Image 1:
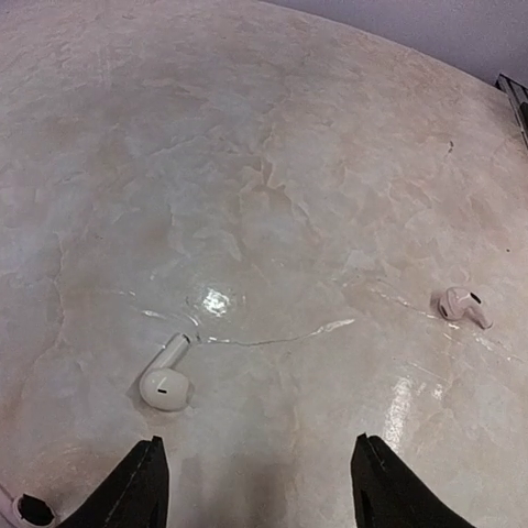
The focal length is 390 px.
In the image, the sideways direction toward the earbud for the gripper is left.
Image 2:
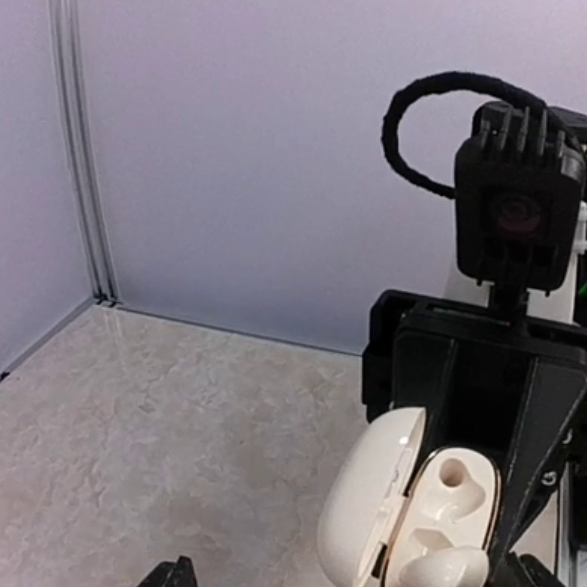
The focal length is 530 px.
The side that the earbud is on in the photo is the right.
